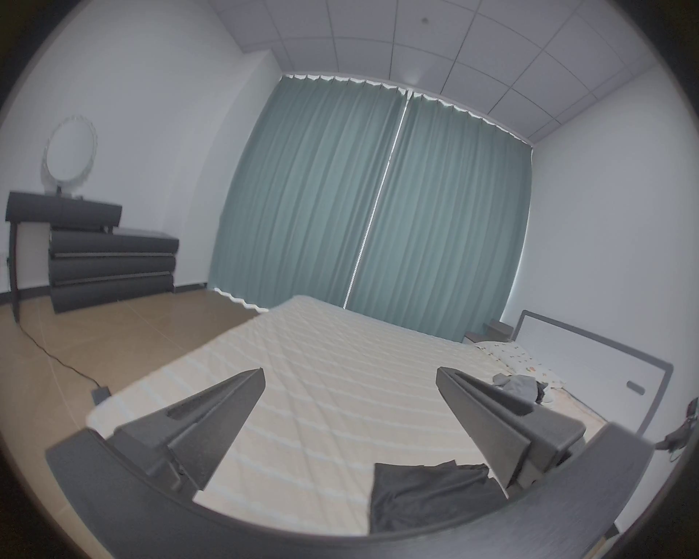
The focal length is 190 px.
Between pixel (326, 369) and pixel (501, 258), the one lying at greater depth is pixel (501, 258).
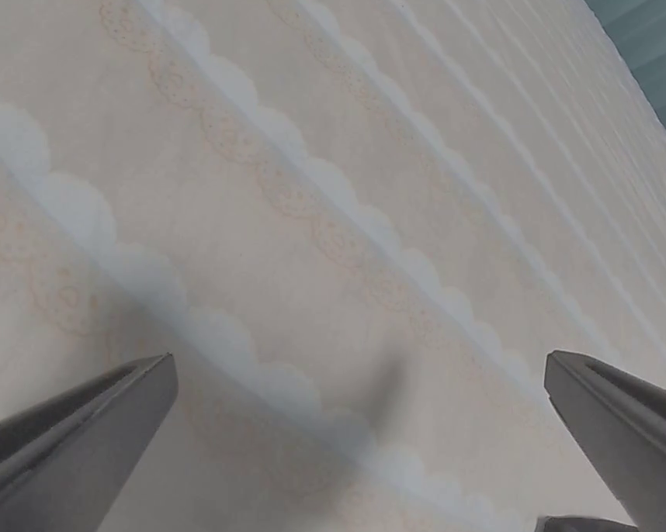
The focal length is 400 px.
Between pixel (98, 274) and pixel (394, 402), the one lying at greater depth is pixel (394, 402).
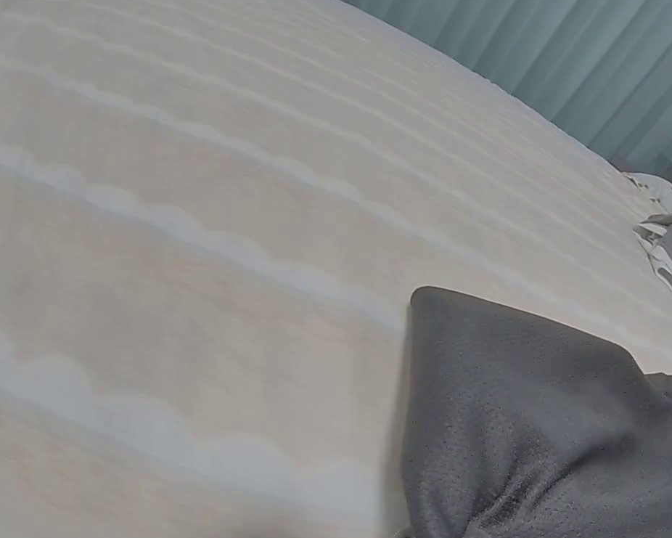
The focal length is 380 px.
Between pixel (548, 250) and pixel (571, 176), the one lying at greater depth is pixel (571, 176).
